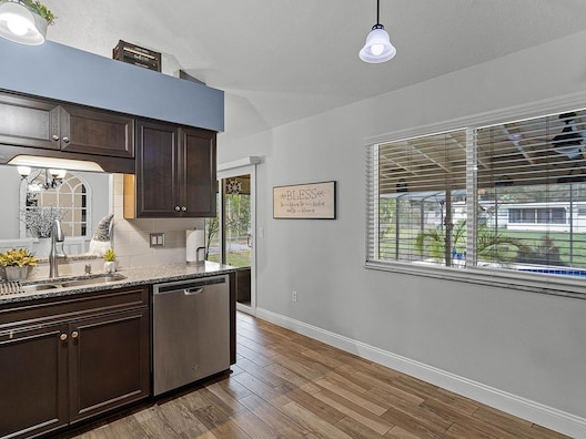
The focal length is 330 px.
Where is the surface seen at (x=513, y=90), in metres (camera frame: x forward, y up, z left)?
(2.39, 0.95, -1.62)

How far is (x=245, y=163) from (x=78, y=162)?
7.58 ft

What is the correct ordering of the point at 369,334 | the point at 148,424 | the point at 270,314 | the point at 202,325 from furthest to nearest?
the point at 270,314, the point at 369,334, the point at 202,325, the point at 148,424

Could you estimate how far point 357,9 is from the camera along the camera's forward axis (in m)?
2.01

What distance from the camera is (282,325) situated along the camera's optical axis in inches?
168

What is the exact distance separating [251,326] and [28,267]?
8.31 feet

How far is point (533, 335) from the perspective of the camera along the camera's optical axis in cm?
230

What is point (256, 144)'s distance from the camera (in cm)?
469

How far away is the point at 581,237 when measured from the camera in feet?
7.08

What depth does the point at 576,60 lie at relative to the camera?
83.6 inches

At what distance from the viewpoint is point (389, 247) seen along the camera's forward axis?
10.6 feet

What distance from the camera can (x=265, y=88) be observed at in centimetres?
321

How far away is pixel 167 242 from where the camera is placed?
319cm

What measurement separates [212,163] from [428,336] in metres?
2.49

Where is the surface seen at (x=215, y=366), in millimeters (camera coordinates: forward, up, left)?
(2878, -1270, 664)

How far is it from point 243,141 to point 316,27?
113 inches

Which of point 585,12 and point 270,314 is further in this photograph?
point 270,314

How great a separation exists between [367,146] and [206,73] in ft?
5.45

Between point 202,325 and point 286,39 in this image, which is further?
point 202,325

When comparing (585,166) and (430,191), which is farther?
(430,191)

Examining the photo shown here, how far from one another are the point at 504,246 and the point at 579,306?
58 centimetres

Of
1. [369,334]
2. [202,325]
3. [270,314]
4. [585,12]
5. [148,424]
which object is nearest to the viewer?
[585,12]

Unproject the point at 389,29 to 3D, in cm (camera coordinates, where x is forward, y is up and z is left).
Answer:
(220, 127, -64)
